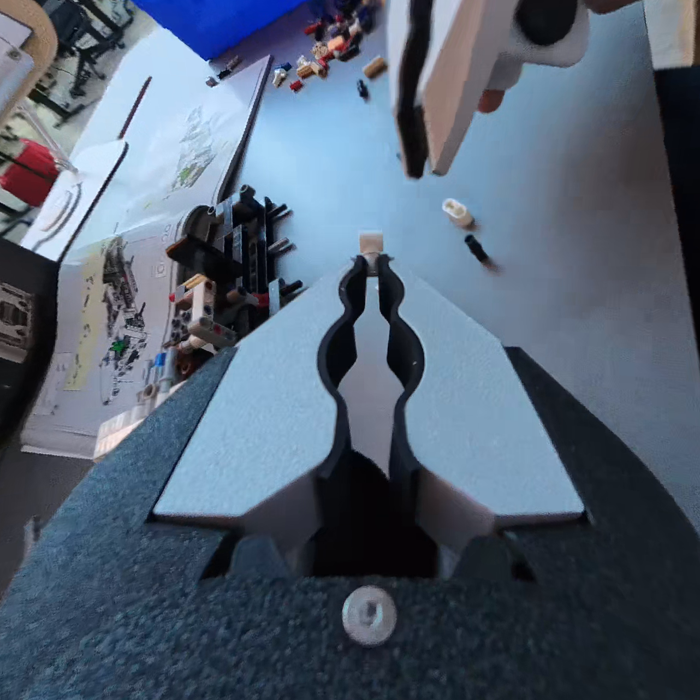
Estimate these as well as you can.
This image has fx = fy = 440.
The surface at (140, 496) is how far from the camera?
Options: 7.1 centimetres | 3.4 centimetres
7.1 centimetres

is the surface at (579, 548) closer than 2 centimetres to the camera
Options: No | Yes
No

What is the distance between the camera and the surface at (206, 144)?
Options: 41.1 centimetres | 24.0 centimetres | 70.3 centimetres | 120.1 centimetres
41.1 centimetres

